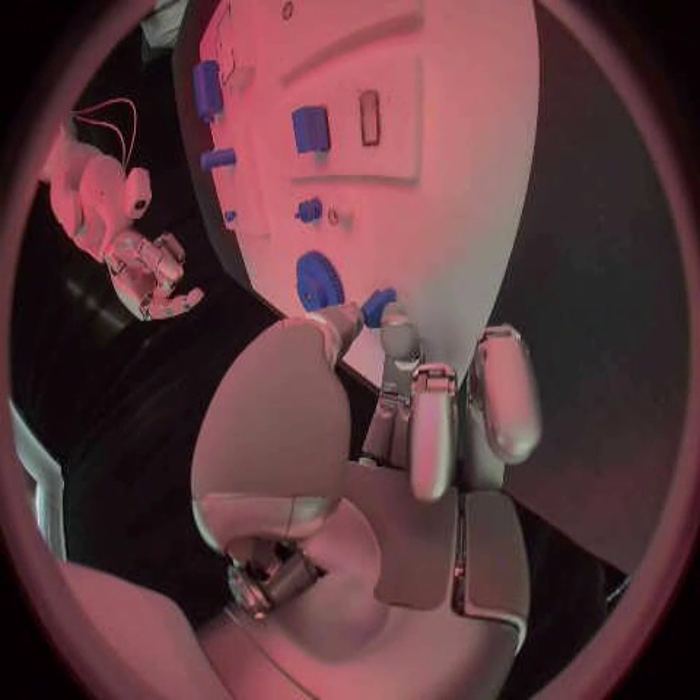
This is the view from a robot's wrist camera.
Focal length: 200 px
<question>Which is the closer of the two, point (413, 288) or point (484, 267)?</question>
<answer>point (484, 267)</answer>
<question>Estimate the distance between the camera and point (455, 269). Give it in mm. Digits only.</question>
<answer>120</answer>
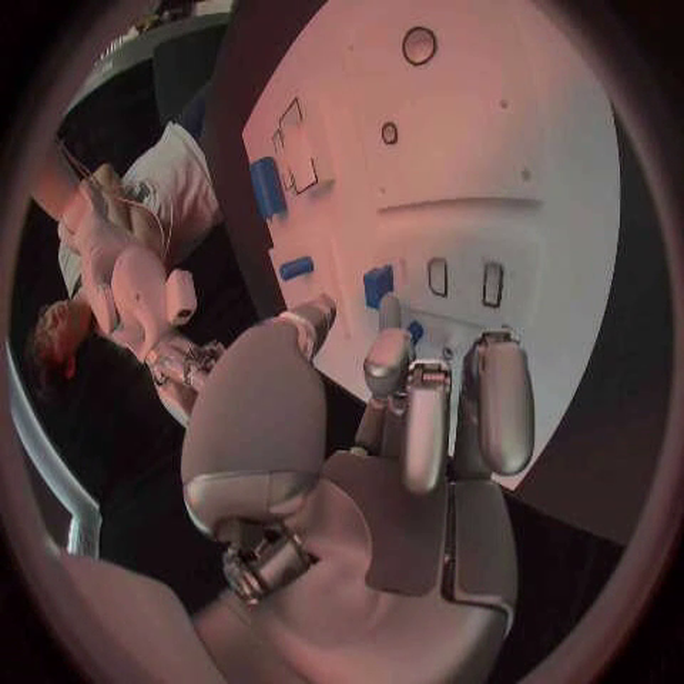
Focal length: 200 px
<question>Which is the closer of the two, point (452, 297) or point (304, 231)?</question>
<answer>point (452, 297)</answer>
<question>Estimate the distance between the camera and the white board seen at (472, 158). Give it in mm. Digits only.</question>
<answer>75</answer>
